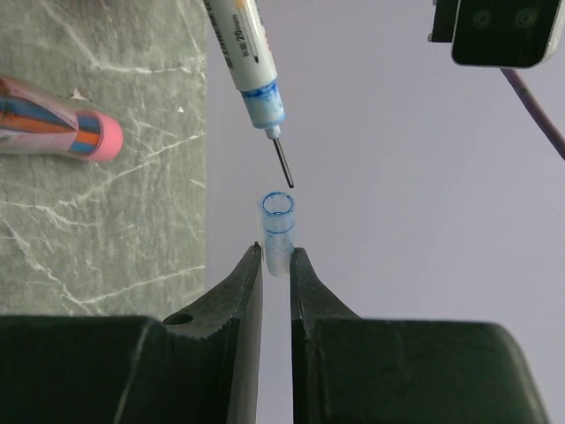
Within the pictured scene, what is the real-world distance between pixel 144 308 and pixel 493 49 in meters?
0.455

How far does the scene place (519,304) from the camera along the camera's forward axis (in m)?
0.556

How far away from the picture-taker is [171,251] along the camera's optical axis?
51.2cm

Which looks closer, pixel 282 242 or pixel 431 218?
pixel 282 242

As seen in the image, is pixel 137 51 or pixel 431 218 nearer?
pixel 137 51

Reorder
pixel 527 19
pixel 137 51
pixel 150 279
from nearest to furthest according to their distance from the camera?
pixel 527 19
pixel 137 51
pixel 150 279

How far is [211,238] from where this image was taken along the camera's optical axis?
636 mm

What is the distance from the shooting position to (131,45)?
375mm

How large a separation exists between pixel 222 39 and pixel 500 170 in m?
0.560

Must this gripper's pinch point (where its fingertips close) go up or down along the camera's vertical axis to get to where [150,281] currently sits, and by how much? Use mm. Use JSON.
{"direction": "down", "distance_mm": 76}

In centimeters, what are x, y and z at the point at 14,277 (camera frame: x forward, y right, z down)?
(26.4, -21.2, 5.2)

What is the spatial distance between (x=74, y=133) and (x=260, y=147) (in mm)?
355

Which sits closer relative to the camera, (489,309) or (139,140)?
(139,140)

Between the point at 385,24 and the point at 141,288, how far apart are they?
51.3cm

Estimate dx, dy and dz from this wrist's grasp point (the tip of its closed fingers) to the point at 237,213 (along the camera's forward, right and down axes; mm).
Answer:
(470, -86, -13)

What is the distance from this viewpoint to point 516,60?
16.1 centimetres

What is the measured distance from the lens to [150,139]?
0.429 m

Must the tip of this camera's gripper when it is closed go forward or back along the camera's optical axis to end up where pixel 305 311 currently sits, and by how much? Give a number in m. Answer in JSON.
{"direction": "back", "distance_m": 0.070}

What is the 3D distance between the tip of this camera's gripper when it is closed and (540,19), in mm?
154

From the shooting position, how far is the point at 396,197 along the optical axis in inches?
22.28

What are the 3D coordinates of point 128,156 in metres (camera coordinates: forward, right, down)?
(0.390, -0.181, -0.060)

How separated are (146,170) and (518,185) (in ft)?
1.748

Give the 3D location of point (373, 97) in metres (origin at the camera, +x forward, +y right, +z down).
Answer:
(0.543, 0.133, -0.176)

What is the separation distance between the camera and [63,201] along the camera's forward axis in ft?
0.995

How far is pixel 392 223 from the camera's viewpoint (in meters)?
0.576

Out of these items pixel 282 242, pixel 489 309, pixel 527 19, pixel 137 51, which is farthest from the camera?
pixel 489 309
